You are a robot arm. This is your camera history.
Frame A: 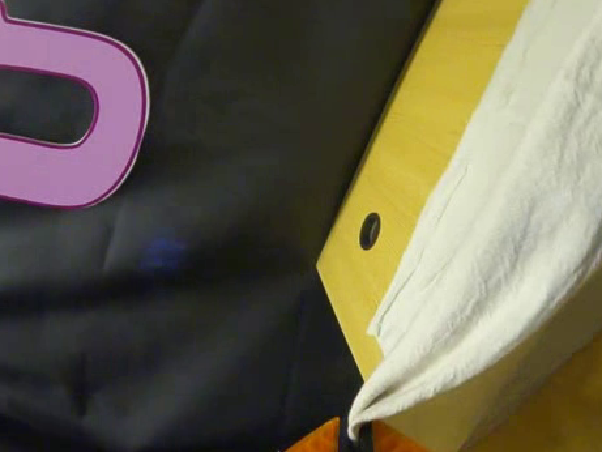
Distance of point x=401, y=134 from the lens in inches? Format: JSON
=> {"estimate_in": 22.3}
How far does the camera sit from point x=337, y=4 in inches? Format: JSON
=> {"estimate_in": 20.6}
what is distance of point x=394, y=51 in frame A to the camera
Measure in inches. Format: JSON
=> {"estimate_in": 22.8}
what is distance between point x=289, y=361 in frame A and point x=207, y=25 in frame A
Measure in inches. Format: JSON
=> {"estimate_in": 24.8}
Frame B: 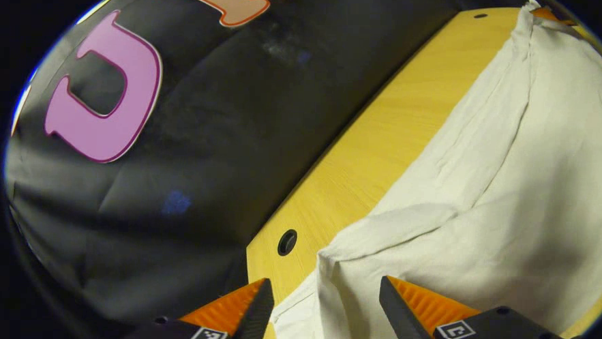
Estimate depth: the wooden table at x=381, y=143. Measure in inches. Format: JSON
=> {"estimate_in": 13.3}
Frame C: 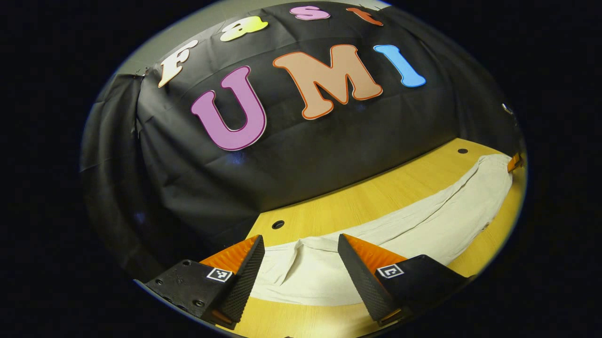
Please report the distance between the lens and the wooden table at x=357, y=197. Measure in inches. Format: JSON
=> {"estimate_in": 19.6}
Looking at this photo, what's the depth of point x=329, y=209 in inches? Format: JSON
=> {"estimate_in": 19.8}
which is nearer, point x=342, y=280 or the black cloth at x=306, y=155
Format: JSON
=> {"estimate": "point x=342, y=280"}
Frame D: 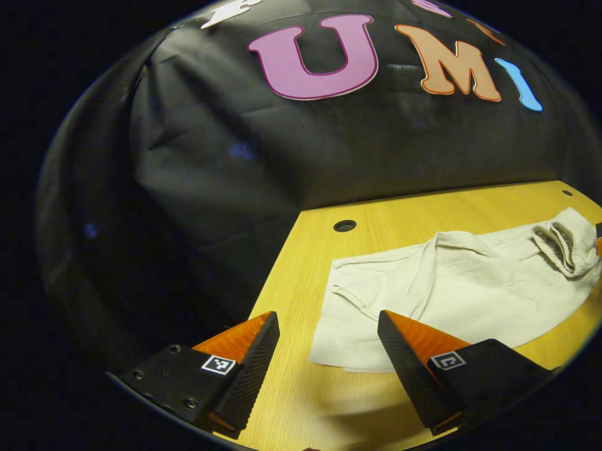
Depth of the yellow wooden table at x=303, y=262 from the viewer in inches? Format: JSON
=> {"estimate_in": 14.8}
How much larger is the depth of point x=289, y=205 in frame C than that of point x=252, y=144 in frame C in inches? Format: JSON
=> {"estimate_in": 5.3}
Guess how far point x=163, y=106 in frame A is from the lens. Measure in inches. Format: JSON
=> {"estimate_in": 20.5}
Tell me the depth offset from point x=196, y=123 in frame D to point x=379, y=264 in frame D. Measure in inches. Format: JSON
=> {"estimate_in": -4.6}
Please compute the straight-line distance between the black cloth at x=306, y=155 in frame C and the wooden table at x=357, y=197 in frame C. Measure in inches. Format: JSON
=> {"estimate_in": 10.0}
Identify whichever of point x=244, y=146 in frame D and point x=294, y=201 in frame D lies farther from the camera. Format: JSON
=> {"estimate": "point x=294, y=201 in frame D"}
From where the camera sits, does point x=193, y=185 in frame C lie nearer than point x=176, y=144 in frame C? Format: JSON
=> {"estimate": false}
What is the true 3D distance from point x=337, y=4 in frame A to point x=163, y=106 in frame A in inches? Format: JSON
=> {"estimate_in": 11.4}
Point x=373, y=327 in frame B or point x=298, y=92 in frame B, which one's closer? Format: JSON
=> {"estimate": "point x=373, y=327 in frame B"}
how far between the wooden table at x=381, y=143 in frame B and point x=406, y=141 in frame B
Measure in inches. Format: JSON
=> {"estimate_in": 2.0}
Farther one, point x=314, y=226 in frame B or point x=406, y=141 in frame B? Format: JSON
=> {"estimate": "point x=314, y=226 in frame B"}
